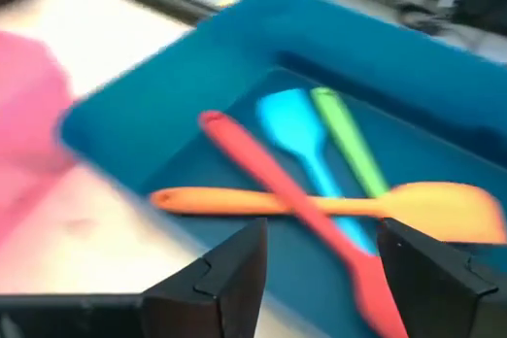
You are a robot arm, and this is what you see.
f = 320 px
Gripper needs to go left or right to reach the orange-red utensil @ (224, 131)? For alignment with the orange-red utensil @ (224, 131), the direction of travel is left.
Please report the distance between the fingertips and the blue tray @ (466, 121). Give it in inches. Straight-line range from the fingertips to the blue tray @ (466, 121): 6.6 in.
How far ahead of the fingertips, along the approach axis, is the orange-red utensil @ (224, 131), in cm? The fingertips would draw level with the orange-red utensil @ (224, 131) after a forward move of 11.8 cm.
